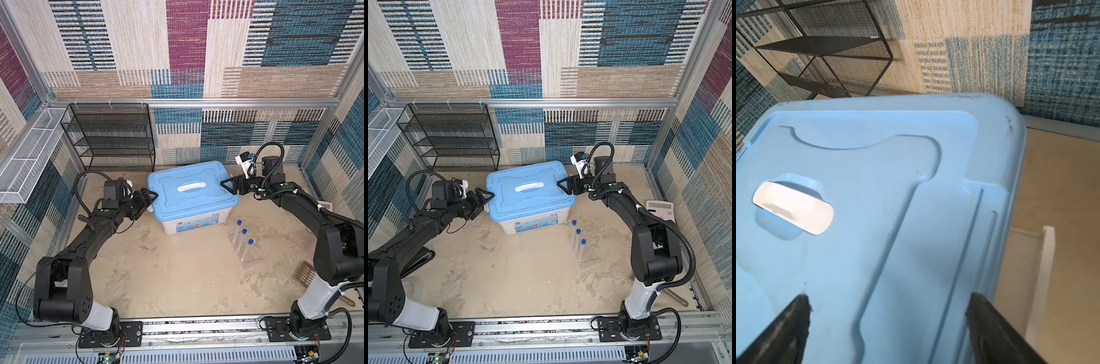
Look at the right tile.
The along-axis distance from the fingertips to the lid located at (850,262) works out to 4.7 cm.
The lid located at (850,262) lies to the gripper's left.
